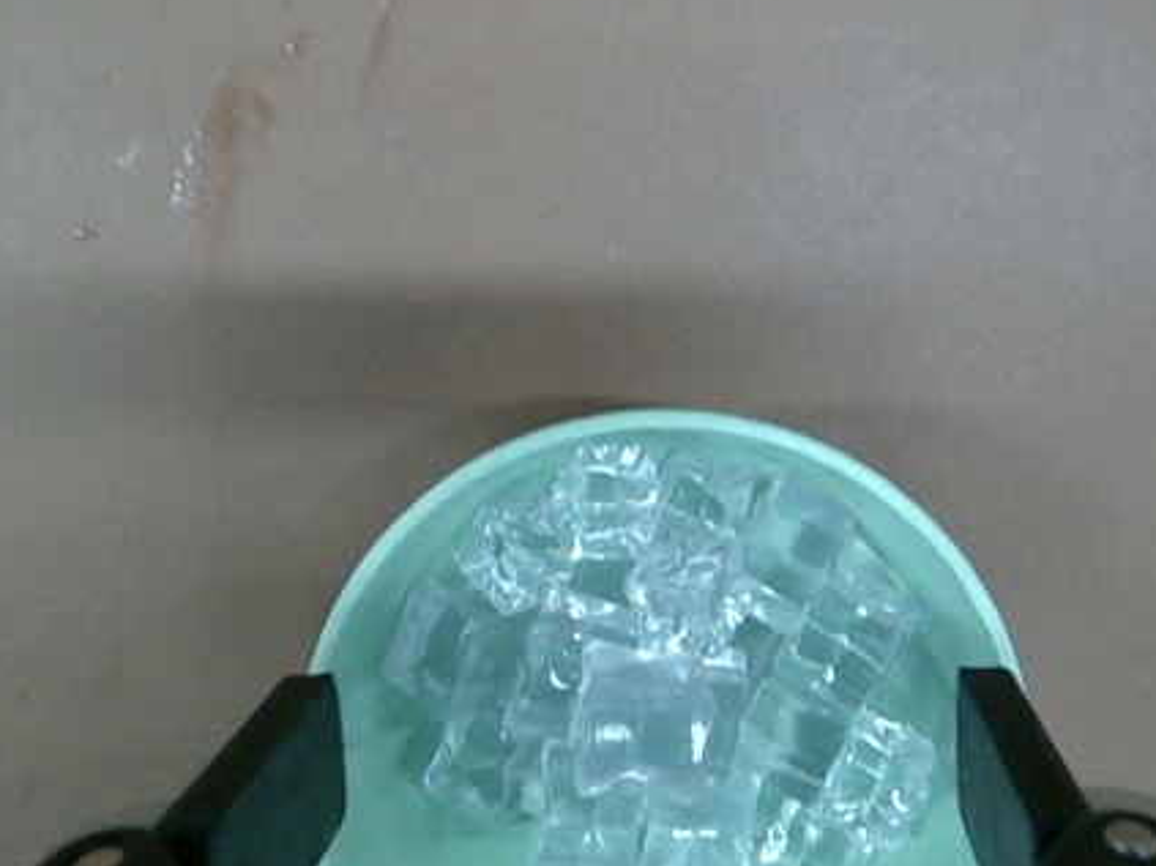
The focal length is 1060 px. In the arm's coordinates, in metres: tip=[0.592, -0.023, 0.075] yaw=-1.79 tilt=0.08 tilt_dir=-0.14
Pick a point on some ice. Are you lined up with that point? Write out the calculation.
Ice: pixel (583, 837)
Where the gripper would land: (666, 591)
Error right in the image: about -0.018 m
Error up in the image: about -0.056 m
Image right, in the arm's axes = (cos(yaw), sin(yaw)) = (cos(-1.79), sin(-1.79)) = (-0.217, -0.976)
Image up, in the arm's axes = (-sin(yaw), cos(yaw)) = (0.976, -0.217)
Move = error right * image right + error up * image up = -0.018 * (-0.217, -0.976) + (-0.056) * (0.976, -0.217) = (-0.051, 0.030) m
Goal = tip + move = (0.592, -0.023) + (-0.051, 0.030) = (0.541, 0.007) m
Length of the move = sqrt((-0.051)^2 + 0.030^2) = 0.059 m
Lined up (within 0.02 m)? 0.059 >= 0.02, so no
